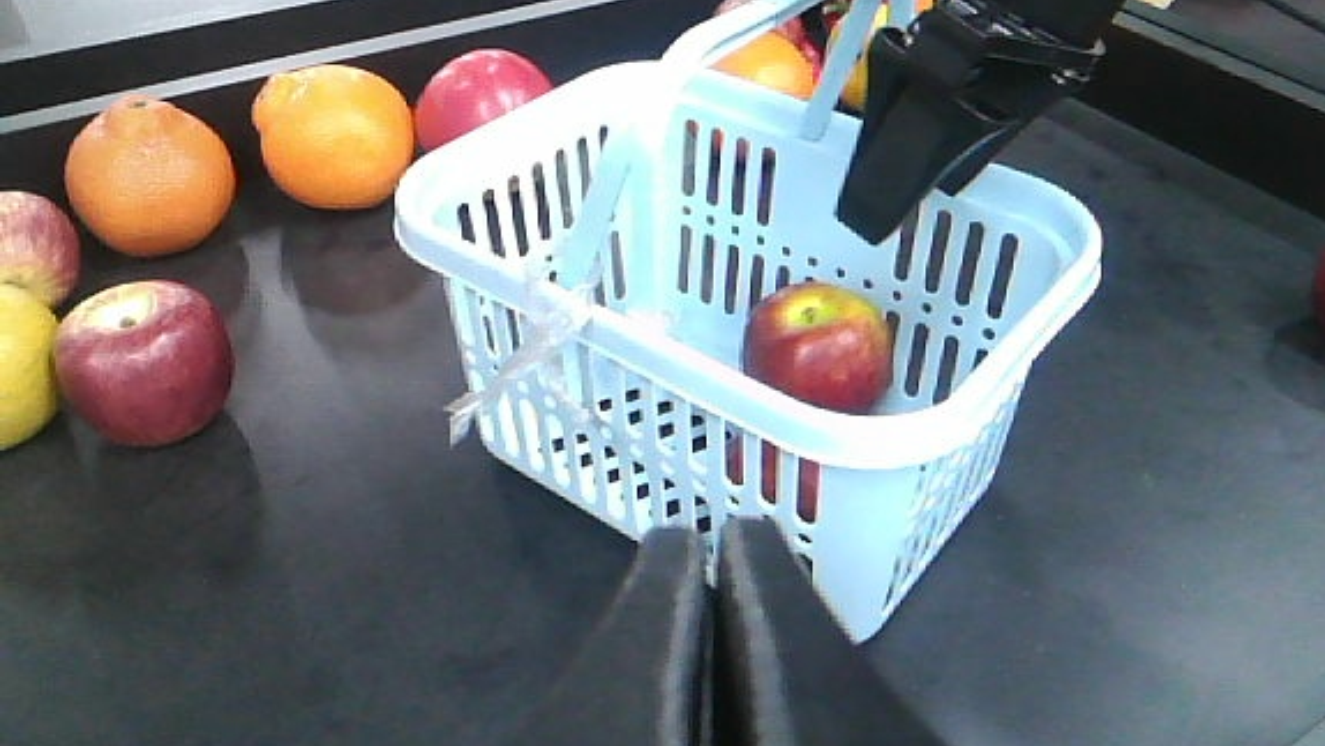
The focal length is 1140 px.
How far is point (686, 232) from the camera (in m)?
0.644
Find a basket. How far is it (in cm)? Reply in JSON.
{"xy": [675, 245], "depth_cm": 63.9}
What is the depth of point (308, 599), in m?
0.507
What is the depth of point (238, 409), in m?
0.606
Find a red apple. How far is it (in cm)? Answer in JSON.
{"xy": [146, 361], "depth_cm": 54.7}
